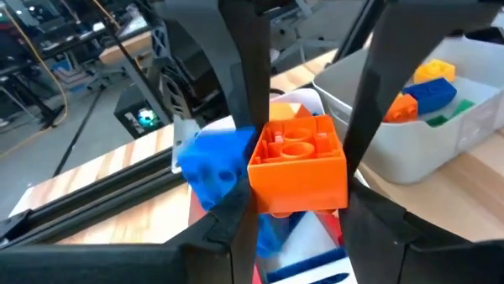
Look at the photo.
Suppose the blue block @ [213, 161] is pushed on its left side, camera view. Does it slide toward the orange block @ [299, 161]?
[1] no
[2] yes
2
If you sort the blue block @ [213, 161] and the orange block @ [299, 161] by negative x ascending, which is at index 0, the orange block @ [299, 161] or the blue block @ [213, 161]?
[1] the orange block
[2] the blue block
1
